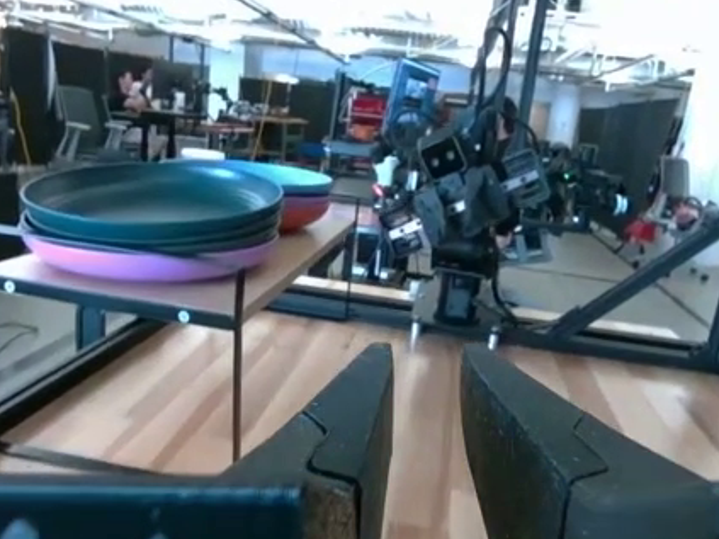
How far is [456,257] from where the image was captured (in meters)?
0.754

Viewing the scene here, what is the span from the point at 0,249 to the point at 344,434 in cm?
44.1

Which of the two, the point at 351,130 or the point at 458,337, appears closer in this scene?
the point at 458,337

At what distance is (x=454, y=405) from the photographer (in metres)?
0.575

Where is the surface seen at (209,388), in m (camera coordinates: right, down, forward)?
(-0.151, 0.121, 0.566)

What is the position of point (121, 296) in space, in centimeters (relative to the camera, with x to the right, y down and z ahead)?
(-15.7, 1.8, 37.0)

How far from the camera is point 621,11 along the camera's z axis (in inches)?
153.38

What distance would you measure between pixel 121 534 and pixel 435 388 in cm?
59.1

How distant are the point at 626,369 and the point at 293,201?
476 mm

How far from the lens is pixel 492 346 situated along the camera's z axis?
0.738 metres

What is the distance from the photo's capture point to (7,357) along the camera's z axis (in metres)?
2.465

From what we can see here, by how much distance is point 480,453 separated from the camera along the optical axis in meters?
0.087

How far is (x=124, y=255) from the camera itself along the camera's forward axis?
365mm

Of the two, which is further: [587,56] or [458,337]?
[587,56]

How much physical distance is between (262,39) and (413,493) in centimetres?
475.5

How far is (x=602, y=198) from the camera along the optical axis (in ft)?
5.467

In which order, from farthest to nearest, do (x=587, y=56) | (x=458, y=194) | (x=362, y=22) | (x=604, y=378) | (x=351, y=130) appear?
1. (x=362, y=22)
2. (x=587, y=56)
3. (x=351, y=130)
4. (x=604, y=378)
5. (x=458, y=194)

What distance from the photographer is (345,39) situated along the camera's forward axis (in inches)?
175.14

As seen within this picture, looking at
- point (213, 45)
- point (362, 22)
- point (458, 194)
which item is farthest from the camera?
point (213, 45)

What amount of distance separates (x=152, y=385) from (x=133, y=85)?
195.89 inches

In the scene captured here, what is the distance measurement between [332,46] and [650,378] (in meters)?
4.306

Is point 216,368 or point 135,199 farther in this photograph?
point 216,368

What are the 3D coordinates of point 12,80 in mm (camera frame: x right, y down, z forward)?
(-2757, -1504, 4473)
